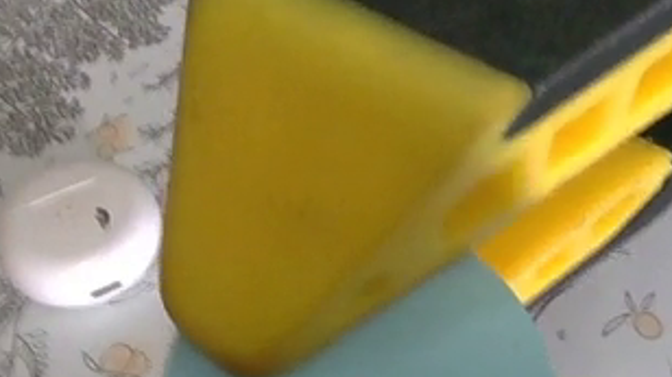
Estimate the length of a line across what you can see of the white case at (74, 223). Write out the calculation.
True size ≈ 4.5 cm
Endpoints: (48, 171), (113, 300)
Size in pixels = sqrt((113 - 48)^2 + (300 - 171)^2) = 144 px
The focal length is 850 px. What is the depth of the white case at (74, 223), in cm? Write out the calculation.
Depth = focal length * true size / size in pixels = 850 * 4.5 / 144 = 26.6 cm
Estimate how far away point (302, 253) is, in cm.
7.7
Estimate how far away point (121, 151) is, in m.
0.296
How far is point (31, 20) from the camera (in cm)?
34.8
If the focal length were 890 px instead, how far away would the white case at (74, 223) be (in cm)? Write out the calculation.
Depth = focal length * true size / size in pixels = 890 * 4.5 / 144 = 27.8 cm
